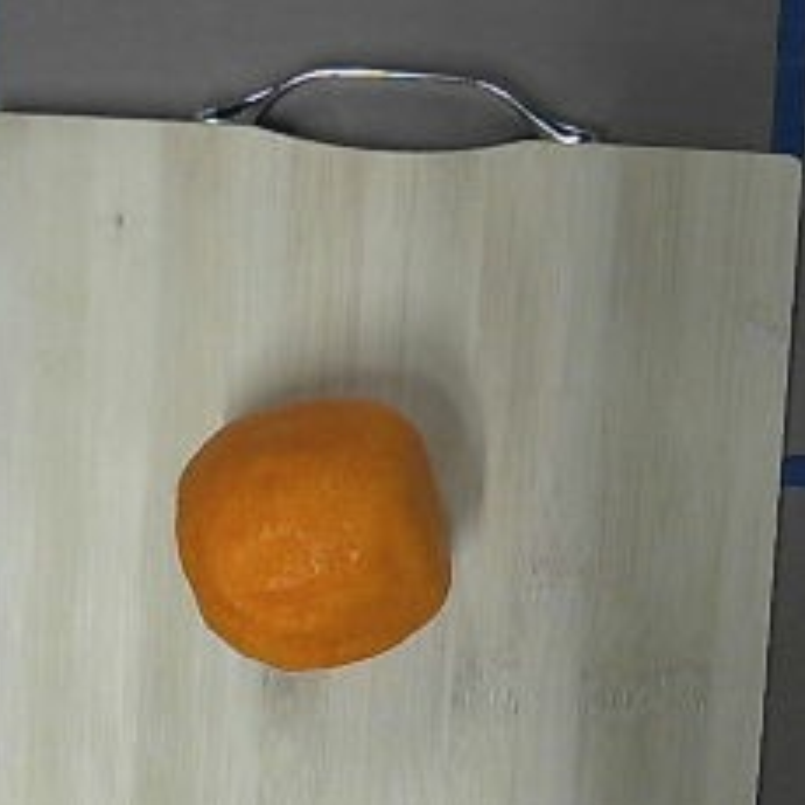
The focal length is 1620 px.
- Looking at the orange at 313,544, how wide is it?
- 70 mm.
